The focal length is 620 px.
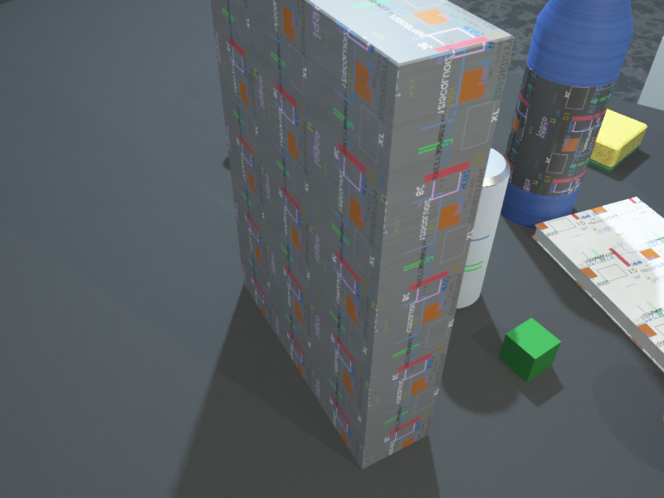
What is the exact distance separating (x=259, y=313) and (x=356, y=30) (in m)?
0.313

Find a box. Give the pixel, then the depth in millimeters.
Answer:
(359, 190), 279 millimeters

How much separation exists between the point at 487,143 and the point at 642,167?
496 millimetres

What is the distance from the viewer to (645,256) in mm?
550

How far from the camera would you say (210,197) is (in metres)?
0.631

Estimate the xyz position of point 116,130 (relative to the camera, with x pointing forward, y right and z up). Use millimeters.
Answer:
(724, -253, 139)

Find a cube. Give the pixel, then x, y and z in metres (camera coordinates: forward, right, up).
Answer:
[529, 349], at (0.451, 0.144, -0.074)

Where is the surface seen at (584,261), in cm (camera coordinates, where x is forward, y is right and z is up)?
(54.4, 22.3, -1.1)

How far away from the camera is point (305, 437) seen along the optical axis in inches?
16.83

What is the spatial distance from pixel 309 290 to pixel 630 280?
303 mm

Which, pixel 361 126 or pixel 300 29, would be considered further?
pixel 300 29

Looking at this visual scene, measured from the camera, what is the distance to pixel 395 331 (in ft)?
1.071

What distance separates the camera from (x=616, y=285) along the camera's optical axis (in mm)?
522

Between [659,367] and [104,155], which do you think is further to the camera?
[104,155]

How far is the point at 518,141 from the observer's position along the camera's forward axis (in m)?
0.561

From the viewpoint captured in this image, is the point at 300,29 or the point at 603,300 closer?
the point at 300,29

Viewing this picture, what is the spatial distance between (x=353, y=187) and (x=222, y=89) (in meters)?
0.172

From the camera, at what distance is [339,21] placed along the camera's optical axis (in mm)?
248

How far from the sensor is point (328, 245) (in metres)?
0.334
